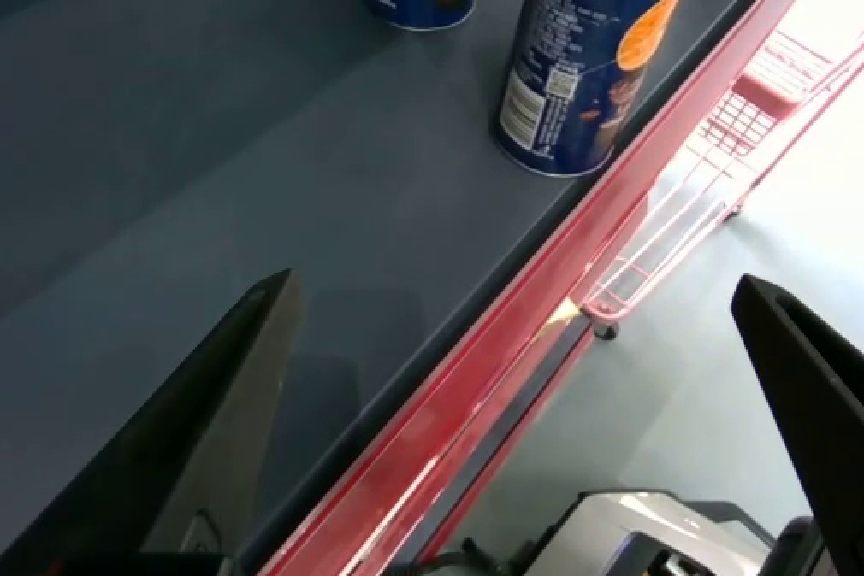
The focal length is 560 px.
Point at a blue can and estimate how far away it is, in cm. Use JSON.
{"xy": [587, 43], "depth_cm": 22.4}
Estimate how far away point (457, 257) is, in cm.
25.7
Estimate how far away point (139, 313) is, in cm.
22.9
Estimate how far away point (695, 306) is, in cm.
136.8
